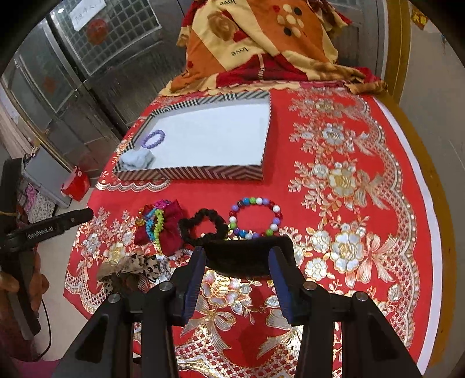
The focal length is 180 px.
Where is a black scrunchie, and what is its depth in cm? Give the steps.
Location: (186, 225)
Endpoints: (180, 232), (224, 221)
Size in pixels = √((224 − 180)² + (232 − 221)²) = 45 px
Actual size ≈ 6.2 cm
Depth = focal length × actual size / size in pixels = 180 × 6.2 / 45 = 24.8 cm
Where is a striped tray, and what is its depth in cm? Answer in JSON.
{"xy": [212, 172], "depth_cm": 26.9}
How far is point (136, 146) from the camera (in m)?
0.390
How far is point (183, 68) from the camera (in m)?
0.659
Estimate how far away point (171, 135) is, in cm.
38.6
